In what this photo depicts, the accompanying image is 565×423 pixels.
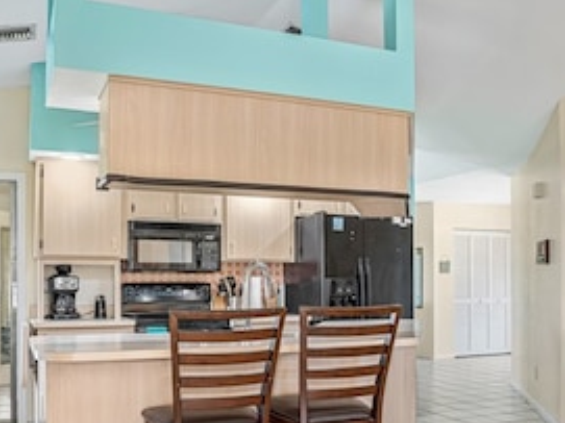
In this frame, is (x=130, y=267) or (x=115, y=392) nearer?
(x=115, y=392)

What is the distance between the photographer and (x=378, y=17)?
484cm

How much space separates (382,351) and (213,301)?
3.19 metres

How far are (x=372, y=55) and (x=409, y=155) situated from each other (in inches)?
24.6

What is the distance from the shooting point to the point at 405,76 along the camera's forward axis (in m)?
4.07

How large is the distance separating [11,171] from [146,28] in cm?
262

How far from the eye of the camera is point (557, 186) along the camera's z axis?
5.57 meters

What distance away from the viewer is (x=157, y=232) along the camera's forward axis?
5702 millimetres

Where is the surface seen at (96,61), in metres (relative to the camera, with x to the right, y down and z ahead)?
(-0.90, -0.72, 3.39)

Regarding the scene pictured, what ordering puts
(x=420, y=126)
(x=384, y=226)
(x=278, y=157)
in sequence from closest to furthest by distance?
(x=278, y=157), (x=384, y=226), (x=420, y=126)

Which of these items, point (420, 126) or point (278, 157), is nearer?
point (278, 157)

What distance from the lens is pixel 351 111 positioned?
13.0 feet

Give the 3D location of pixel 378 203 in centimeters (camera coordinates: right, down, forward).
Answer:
(59, -4, 415)

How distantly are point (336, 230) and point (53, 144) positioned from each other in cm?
228

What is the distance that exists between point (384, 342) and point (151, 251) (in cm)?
316

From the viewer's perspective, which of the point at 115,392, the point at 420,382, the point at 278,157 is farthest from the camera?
the point at 420,382

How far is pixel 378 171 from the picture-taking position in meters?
4.01

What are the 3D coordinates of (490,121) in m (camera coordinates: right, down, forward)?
(1.84, -0.77, 6.04)

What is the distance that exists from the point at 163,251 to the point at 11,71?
1.78 m

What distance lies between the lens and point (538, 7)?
4.23m

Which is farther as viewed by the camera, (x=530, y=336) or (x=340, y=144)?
(x=530, y=336)

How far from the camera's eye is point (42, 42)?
15.2ft

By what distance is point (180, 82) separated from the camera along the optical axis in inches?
140
